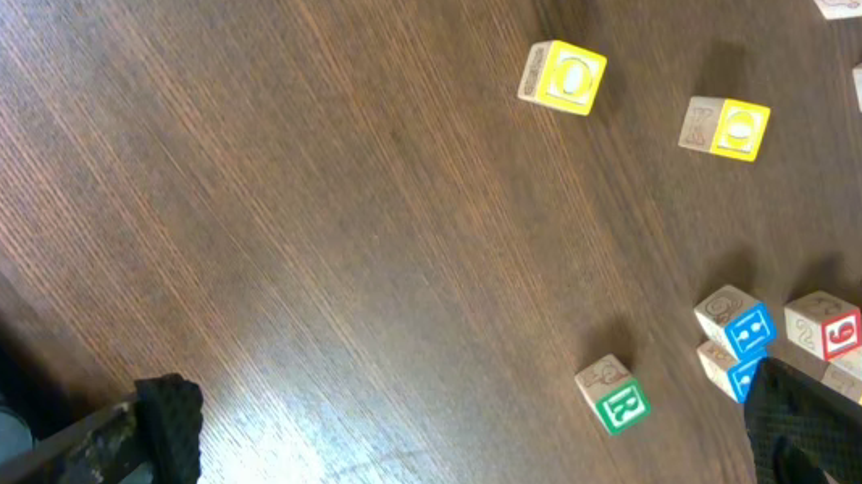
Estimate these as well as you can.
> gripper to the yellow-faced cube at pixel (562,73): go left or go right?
Right
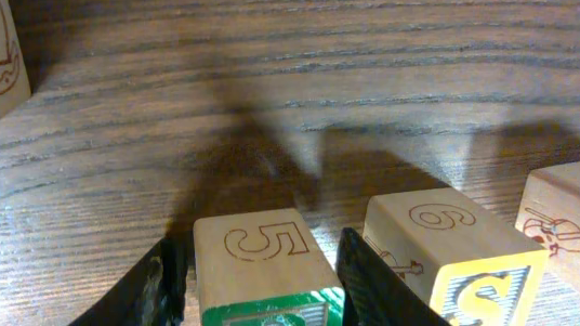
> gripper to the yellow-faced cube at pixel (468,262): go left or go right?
Right
